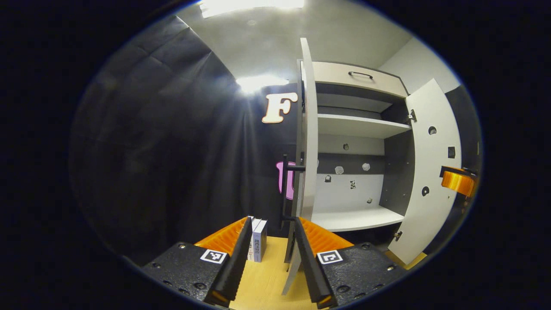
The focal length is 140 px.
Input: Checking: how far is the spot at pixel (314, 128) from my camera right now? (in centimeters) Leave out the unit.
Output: 18.0
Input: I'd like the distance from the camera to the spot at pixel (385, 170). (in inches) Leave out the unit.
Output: 23.5
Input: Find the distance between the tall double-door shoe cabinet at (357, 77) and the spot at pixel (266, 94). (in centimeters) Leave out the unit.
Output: 77.7
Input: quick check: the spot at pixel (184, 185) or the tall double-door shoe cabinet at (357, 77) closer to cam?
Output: tall double-door shoe cabinet at (357, 77)
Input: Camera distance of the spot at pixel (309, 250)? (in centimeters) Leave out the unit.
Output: 7.6
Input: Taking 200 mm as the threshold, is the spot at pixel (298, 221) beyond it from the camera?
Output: no
